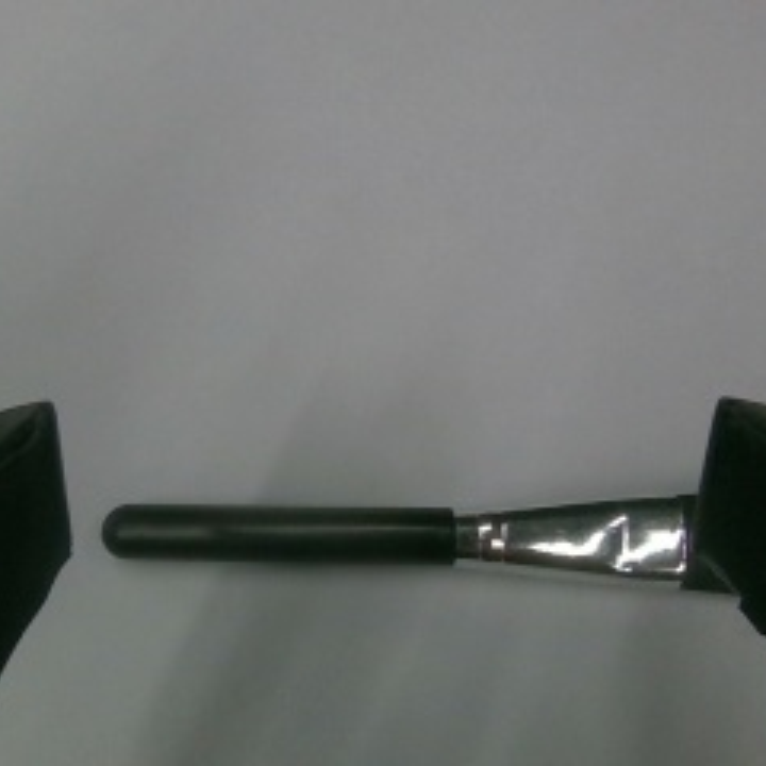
breadth of the dark handle at <209, 534>: 1.1 centimeters
longest extent of the dark handle at <209, 534>: 7.4 centimeters
